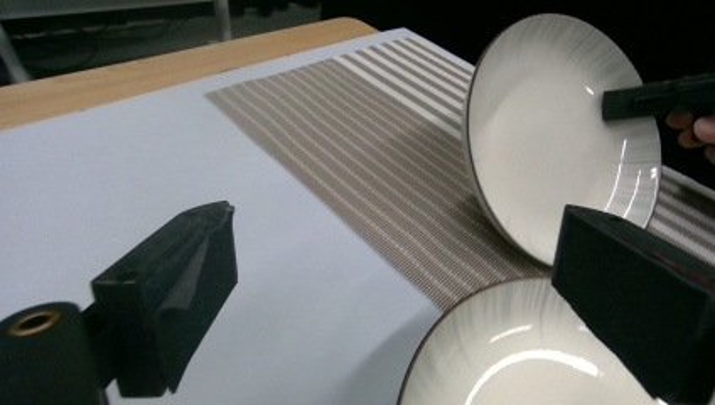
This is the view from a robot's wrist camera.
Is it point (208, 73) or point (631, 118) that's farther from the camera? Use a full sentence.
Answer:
From the camera's viewpoint, the farther of point (208, 73) and point (631, 118) is point (208, 73).
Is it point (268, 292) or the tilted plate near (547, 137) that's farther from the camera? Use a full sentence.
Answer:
From the camera's viewpoint, the farther of point (268, 292) and the tilted plate near (547, 137) is the tilted plate near (547, 137).
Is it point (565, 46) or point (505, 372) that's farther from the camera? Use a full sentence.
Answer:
From the camera's viewpoint, the farther of point (565, 46) and point (505, 372) is point (565, 46).
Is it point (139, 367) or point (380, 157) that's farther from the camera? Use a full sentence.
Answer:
From the camera's viewpoint, the farther of point (139, 367) and point (380, 157) is point (380, 157).
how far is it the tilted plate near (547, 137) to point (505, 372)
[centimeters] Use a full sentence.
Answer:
The Euclidean distance from the tilted plate near (547, 137) to point (505, 372) measures 17.9 centimeters.
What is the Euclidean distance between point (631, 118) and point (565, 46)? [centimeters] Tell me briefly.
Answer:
Between point (631, 118) and point (565, 46), the distance is 8.0 centimeters.
